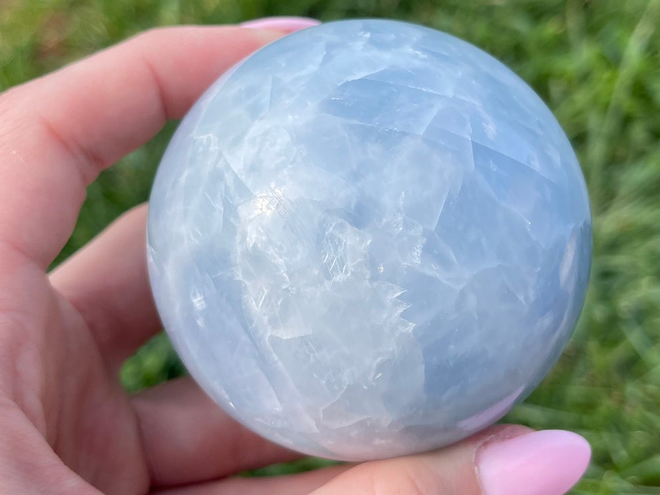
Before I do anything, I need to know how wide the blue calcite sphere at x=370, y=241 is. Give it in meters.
Approx. 0.068 m.
